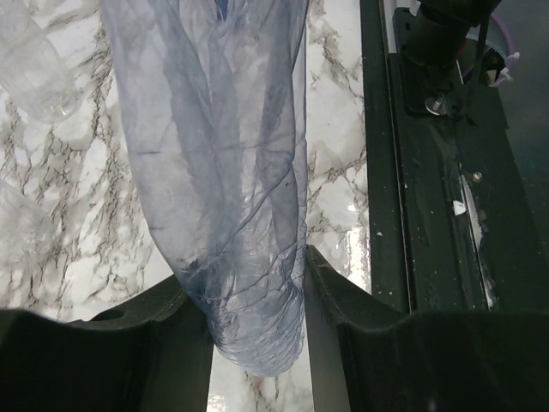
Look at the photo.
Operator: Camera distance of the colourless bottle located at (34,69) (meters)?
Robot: Maybe 0.335 meters.
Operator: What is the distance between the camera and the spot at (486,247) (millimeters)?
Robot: That's 312 millimeters.
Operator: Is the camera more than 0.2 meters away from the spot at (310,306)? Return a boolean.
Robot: False
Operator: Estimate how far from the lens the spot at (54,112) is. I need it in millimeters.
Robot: 373 millimeters, roughly.
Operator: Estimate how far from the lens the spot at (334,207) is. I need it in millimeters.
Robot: It's roughly 334 millimeters from the lens.
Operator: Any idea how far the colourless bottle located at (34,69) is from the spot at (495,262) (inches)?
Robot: About 19.1 inches apart.
